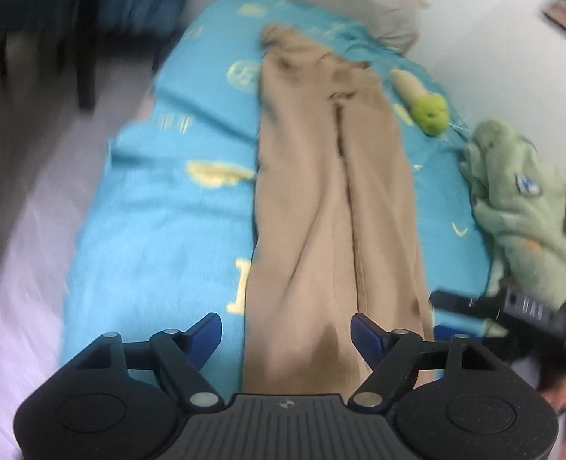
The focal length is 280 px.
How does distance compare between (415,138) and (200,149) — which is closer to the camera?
(200,149)

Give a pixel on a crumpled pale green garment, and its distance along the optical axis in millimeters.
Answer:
[520,200], 397 millimeters

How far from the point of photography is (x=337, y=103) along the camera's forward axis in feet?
1.21

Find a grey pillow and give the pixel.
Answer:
[389, 24]

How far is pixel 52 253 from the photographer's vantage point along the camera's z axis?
0.51 m

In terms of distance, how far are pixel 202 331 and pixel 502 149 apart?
0.64m

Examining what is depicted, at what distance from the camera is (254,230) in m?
0.24

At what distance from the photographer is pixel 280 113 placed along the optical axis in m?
0.31

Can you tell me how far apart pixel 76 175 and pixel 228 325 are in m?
0.74

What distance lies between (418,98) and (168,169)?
61.0 centimetres

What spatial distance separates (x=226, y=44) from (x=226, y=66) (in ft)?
0.34

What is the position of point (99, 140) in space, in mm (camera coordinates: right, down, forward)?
(-584, -298, 716)

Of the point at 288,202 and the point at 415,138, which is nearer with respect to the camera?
the point at 288,202

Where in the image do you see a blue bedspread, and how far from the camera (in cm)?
[153,223], 21.5 cm

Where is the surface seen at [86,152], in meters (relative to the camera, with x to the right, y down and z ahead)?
(-0.603, -0.252, 0.678)

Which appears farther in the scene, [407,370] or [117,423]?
[407,370]

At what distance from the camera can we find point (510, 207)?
1.360ft

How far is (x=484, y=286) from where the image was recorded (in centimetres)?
40.7

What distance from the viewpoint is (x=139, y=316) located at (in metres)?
0.18

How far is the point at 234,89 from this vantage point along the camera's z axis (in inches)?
14.03

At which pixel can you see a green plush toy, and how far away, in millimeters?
(430, 110), 565 millimeters
